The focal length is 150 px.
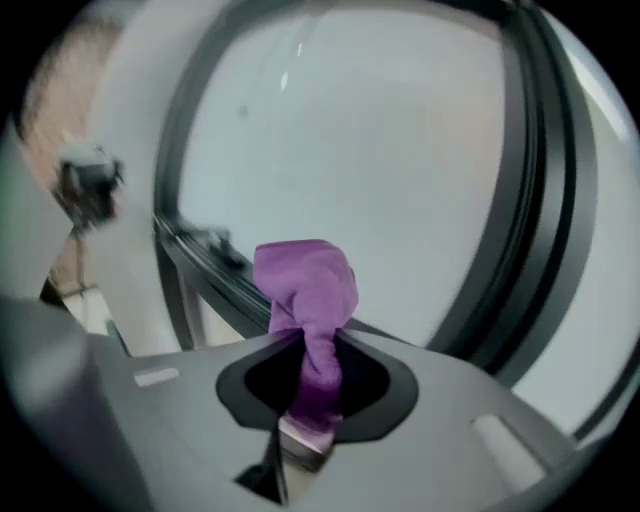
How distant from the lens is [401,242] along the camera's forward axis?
0.661 ft

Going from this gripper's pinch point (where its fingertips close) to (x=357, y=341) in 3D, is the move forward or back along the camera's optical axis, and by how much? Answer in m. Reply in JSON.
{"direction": "back", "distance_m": 0.026}

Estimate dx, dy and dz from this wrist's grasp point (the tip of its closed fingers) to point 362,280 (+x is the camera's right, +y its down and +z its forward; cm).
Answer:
(7.3, -1.2, 12.4)

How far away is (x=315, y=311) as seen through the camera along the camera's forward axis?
0.096 metres

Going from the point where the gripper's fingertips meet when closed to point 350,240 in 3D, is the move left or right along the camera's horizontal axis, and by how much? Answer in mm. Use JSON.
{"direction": "right", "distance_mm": 53}

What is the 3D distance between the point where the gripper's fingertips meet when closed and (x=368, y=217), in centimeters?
17.1

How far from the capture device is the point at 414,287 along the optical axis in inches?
7.89

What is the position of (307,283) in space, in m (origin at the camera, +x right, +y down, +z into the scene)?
(-0.009, 0.020, 0.100)

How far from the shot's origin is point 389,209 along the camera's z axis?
0.200m

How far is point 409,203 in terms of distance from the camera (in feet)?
0.615

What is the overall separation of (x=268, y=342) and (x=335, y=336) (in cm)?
4.3

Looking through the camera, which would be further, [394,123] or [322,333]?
[394,123]

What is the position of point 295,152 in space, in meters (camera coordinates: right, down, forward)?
(-0.044, -0.182, 0.239)

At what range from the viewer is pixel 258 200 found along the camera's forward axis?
0.955 feet

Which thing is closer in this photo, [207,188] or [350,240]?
[350,240]

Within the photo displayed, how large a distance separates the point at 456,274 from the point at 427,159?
0.168 m

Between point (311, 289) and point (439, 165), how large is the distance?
23.3 centimetres

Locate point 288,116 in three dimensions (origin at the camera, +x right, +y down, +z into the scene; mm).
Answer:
(-61, -264, 226)

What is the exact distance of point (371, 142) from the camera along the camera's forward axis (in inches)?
7.42

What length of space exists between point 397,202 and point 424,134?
0.366ft

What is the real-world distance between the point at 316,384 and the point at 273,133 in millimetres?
377

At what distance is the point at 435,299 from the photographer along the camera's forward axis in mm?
190

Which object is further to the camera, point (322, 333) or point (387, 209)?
point (387, 209)

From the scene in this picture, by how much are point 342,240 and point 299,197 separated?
0.352ft

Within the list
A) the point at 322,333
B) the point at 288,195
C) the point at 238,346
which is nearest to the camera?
the point at 238,346

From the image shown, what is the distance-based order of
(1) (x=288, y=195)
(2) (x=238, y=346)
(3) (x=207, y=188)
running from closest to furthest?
(2) (x=238, y=346), (1) (x=288, y=195), (3) (x=207, y=188)

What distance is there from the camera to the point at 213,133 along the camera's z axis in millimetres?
313
